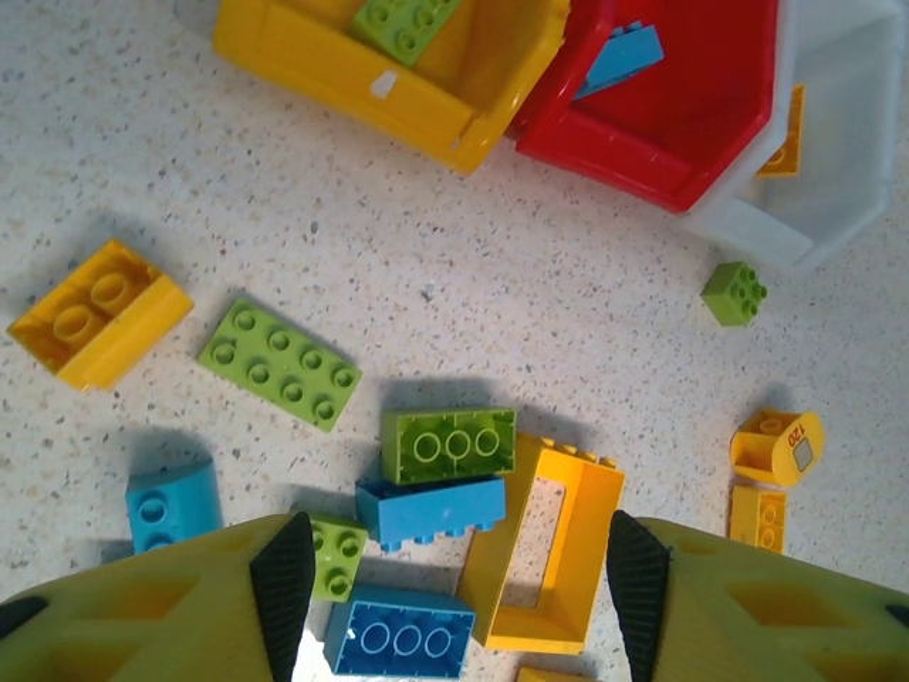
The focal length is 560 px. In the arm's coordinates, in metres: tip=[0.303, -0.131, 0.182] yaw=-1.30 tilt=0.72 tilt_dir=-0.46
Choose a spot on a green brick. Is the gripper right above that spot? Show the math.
Green brick: at (405, 22)
Where the gripper would land: (266, 433)
Offset right in the picture: about 0.053 m
Offset up in the picture: about 0.186 m
Picture right, in the arm's axes = (cos(yaw), sin(yaw)) = (cos(-1.30), sin(-1.30)) = (0.267, -0.964)
Picture up, in the arm's axes = (-sin(yaw), cos(yaw)) = (0.964, 0.267)
Move = offset right * picture right + offset up * picture up = 0.053 * (0.267, -0.964) + 0.186 * (0.964, 0.267) = (0.193, -0.001) m
Target = tip + move = (0.303, -0.131) + (0.193, -0.001) = (0.496, -0.132) m
Distance to move = sqrt(0.193^2 + (-0.001)^2) = 0.193 m
Lined up (within 0.02 m)? 0.193 >= 0.02, so no
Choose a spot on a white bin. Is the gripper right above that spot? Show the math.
White bin: at (852, 100)
Where the gripper would land: (266, 433)
Offset right in the picture: about 0.358 m
Offset up in the picture: about 0.205 m
Picture right, in the arm's axes = (cos(yaw), sin(yaw)) = (cos(-1.30), sin(-1.30)) = (0.267, -0.964)
Picture up, in the arm's axes = (-sin(yaw), cos(yaw)) = (0.964, 0.267)
Move = offset right * picture right + offset up * picture up = 0.358 * (0.267, -0.964) + 0.205 * (0.964, 0.267) = (0.293, -0.290) m
Target = tip + move = (0.303, -0.131) + (0.293, -0.290) = (0.596, -0.421) m
Distance to move = sqrt(0.293^2 + (-0.290)^2) = 0.412 m
Lined up (within 0.02 m)? 0.412 >= 0.02, so no
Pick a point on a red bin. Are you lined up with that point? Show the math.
Red bin: at (682, 128)
Where the gripper would land: (266, 433)
Offset right in the picture: about 0.223 m
Offset up in the picture: about 0.167 m
Picture right, in the arm's axes = (cos(yaw), sin(yaw)) = (cos(-1.30), sin(-1.30)) = (0.267, -0.964)
Picture up, in the arm's axes = (-sin(yaw), cos(yaw)) = (0.964, 0.267)
Move = offset right * picture right + offset up * picture up = 0.223 * (0.267, -0.964) + 0.167 * (0.964, 0.267) = (0.221, -0.170) m
Target = tip + move = (0.303, -0.131) + (0.221, -0.170) = (0.524, -0.301) m
Distance to move = sqrt(0.221^2 + (-0.170)^2) = 0.279 m
Lined up (within 0.02 m)? 0.279 >= 0.02, so no
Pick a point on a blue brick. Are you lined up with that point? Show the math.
Blue brick: at (621, 57)
Where the gripper would land: (266, 433)
Offset right in the picture: about 0.174 m
Offset up in the picture: about 0.196 m
Picture right, in the arm's axes = (cos(yaw), sin(yaw)) = (cos(-1.30), sin(-1.30)) = (0.267, -0.964)
Picture up, in the arm's axes = (-sin(yaw), cos(yaw)) = (0.964, 0.267)
Move = offset right * picture right + offset up * picture up = 0.174 * (0.267, -0.964) + 0.196 * (0.964, 0.267) = (0.235, -0.115) m
Target = tip + move = (0.303, -0.131) + (0.235, -0.115) = (0.538, -0.246) m
Distance to move = sqrt(0.235^2 + (-0.115)^2) = 0.262 m
Lined up (within 0.02 m)? 0.262 >= 0.02, so no
